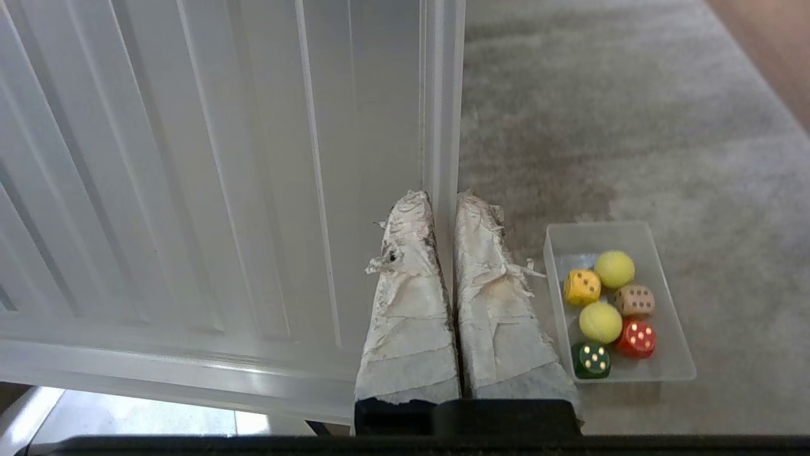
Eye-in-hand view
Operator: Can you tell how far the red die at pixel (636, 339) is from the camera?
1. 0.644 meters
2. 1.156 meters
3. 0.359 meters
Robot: 1
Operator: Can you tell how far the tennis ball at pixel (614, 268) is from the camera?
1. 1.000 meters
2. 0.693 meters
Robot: 2
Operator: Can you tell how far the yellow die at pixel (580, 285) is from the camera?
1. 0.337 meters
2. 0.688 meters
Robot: 2
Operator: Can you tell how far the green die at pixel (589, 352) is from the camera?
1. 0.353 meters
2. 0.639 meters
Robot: 2
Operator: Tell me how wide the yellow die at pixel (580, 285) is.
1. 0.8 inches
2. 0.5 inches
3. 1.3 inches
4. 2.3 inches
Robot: 4
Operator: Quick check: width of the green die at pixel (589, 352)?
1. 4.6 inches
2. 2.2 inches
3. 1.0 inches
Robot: 2
